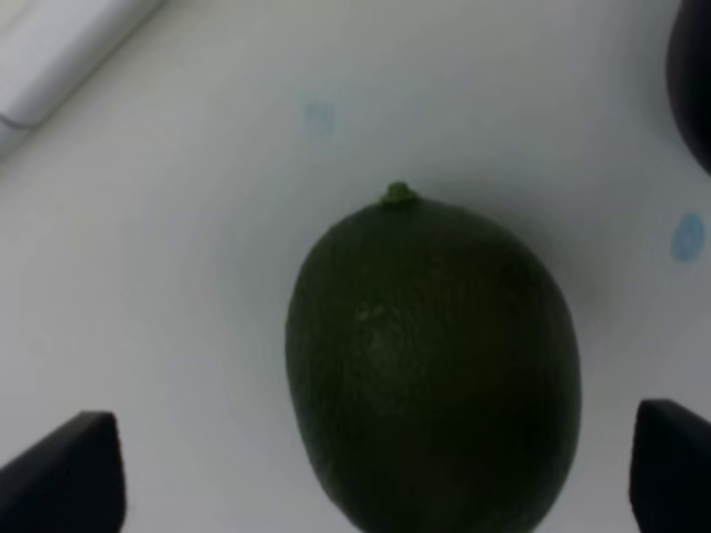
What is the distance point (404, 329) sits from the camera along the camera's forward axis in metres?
0.12

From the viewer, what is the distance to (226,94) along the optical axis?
0.16 metres

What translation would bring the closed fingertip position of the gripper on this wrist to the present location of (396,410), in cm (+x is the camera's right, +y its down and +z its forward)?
(0.3, -0.5, 0.5)

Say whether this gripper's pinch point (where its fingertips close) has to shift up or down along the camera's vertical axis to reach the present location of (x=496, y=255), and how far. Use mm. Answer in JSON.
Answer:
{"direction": "up", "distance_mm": 34}

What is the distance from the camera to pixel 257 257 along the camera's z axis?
0.17 metres

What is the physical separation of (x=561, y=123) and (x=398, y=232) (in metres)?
0.06

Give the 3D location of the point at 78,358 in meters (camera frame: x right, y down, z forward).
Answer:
(-0.074, 0.023, 0.178)

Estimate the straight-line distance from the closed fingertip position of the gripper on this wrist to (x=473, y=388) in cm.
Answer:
2.0

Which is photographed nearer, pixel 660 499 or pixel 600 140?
pixel 660 499

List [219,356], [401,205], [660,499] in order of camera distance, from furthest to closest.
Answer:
1. [219,356]
2. [401,205]
3. [660,499]

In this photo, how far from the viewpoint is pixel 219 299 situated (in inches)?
6.88

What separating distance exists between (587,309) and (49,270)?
0.457 ft

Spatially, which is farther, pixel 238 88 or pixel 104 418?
pixel 238 88

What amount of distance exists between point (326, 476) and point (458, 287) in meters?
0.05

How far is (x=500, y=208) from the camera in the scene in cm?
17.0

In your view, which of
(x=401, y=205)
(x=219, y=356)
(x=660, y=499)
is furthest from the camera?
(x=219, y=356)

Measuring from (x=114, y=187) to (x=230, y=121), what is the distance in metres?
0.03

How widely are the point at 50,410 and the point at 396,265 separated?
4.42 inches

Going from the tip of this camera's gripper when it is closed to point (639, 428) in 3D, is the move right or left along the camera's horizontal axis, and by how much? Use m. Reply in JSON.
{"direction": "right", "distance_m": 0.044}

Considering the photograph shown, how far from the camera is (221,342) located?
7.03 inches

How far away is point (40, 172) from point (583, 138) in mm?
132

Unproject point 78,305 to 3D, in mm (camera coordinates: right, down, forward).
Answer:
(-72, 9, 174)

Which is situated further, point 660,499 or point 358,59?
point 358,59

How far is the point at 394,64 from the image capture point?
15.8 centimetres

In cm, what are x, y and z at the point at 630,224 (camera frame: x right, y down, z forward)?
(7.0, -1.2, 17.2)

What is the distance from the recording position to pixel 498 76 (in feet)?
0.52

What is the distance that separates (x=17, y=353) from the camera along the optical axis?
0.18 m
